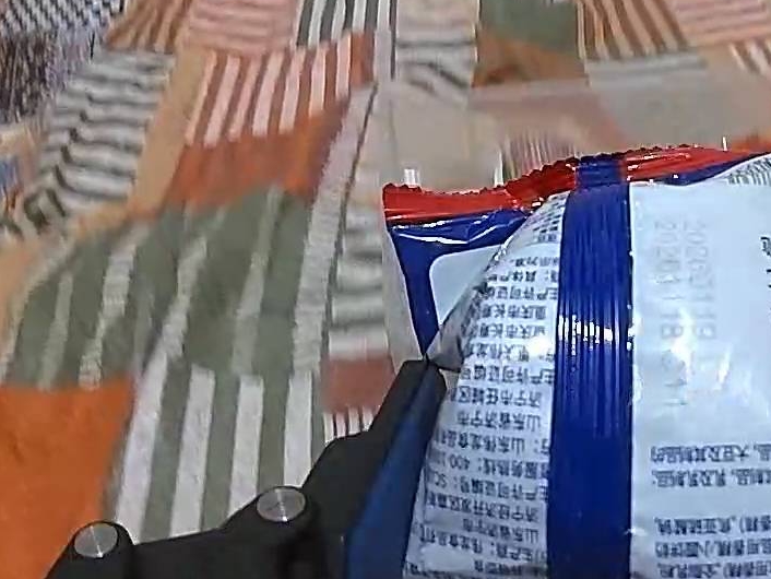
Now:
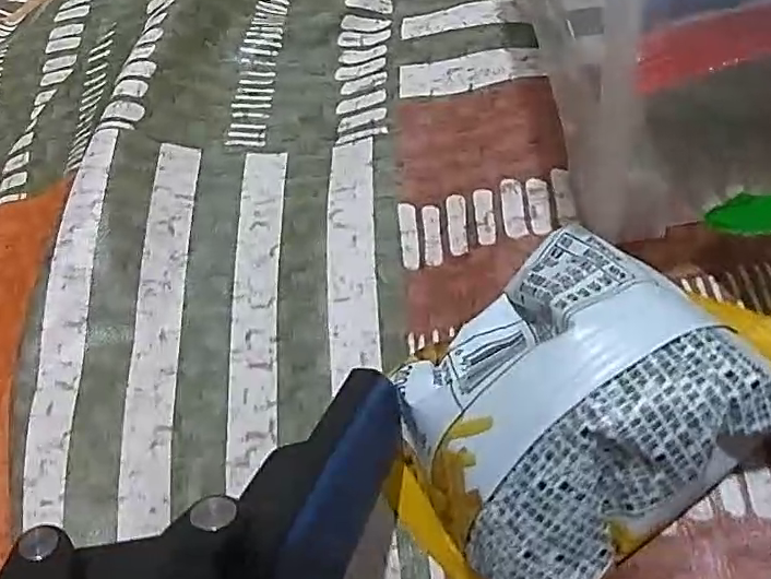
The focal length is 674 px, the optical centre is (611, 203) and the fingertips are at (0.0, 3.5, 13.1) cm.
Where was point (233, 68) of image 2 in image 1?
[231, 324]
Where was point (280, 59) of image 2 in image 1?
[259, 321]
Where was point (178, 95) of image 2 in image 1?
[200, 339]
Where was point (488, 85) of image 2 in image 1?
[376, 354]
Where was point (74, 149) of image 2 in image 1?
[134, 361]
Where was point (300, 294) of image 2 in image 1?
[269, 457]
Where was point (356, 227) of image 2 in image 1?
[300, 423]
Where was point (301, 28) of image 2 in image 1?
[272, 302]
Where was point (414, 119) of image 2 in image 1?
[335, 366]
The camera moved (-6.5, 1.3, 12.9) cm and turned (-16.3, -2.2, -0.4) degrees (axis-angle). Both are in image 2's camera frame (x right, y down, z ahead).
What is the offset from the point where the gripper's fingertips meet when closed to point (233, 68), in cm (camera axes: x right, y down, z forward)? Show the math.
Match in image 1: (231, 324)
Lens distortion: too large to triangulate
Estimated depth ~ 16.6 cm
Right of the camera ~ -10.7 cm
Down from the camera ~ -3.8 cm
Offset = (right, down, depth) - fingertips = (-10.7, -3.8, 16.6) - (0.0, 3.5, 13.1) = (-10.7, -7.3, 3.5) cm
Would closing now pinch that exact spot? no
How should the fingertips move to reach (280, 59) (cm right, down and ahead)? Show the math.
Match in image 1: (259, 321)
Lens distortion: too large to triangulate
Estimated depth ~ 17.4 cm
Right of the camera ~ -9.6 cm
Down from the camera ~ -4.2 cm
Offset = (right, down, depth) - fingertips = (-9.6, -4.2, 17.4) - (0.0, 3.5, 13.1) = (-9.6, -7.7, 4.3) cm
Would closing now pinch that exact spot? no
